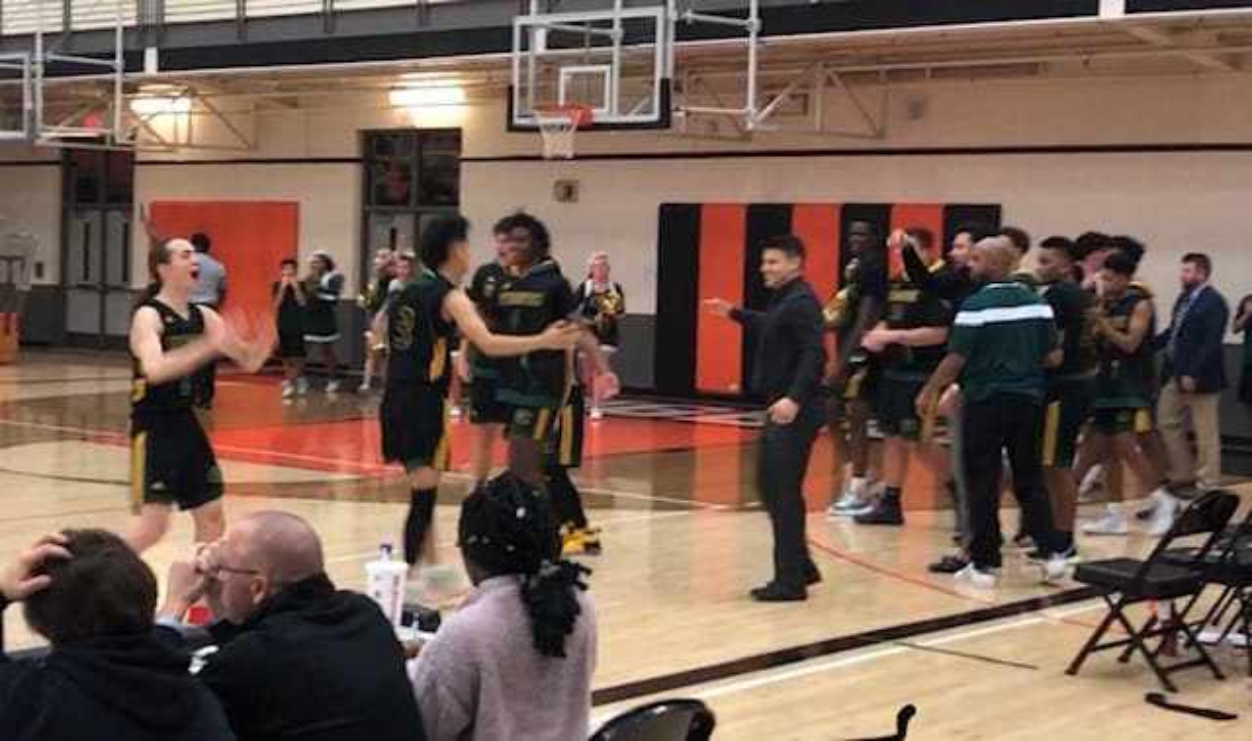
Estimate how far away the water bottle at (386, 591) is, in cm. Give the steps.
Endpoints: (383, 542), (398, 629)
Actual span ≈ 21.6 cm
Span in the image = √((398 - 383)² + (629 - 542)²) = 88 px
Focal length ≈ 1670 px
Distance from the camera = focal length · actual span / span in the image = 1670 · 21.6 / 88 = 409.9 cm
